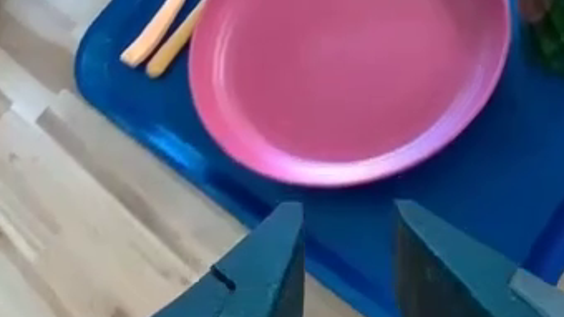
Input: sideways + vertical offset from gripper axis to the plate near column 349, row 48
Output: 2.7 centimeters to the right; 3.7 centimeters down
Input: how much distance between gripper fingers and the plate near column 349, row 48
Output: About 34.6 centimeters
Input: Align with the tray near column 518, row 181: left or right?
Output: Right
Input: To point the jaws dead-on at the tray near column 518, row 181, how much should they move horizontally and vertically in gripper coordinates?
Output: 13.8 centimeters to the right; 10.8 centimeters down
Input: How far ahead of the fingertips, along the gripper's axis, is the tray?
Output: About 24.1 centimeters
